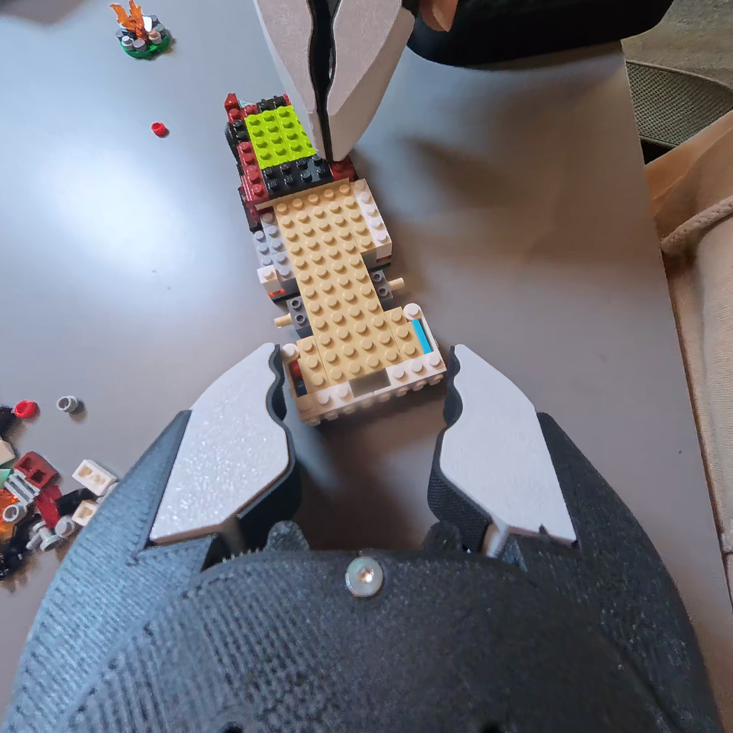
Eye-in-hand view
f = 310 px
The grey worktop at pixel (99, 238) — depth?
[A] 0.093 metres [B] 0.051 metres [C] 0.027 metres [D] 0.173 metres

D

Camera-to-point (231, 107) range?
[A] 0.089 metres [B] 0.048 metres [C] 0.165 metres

C

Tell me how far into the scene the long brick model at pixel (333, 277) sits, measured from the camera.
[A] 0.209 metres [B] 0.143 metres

B

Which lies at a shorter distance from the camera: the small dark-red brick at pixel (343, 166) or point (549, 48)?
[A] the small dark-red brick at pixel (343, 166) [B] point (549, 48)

A

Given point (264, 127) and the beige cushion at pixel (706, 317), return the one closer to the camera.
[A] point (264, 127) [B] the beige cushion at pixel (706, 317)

B

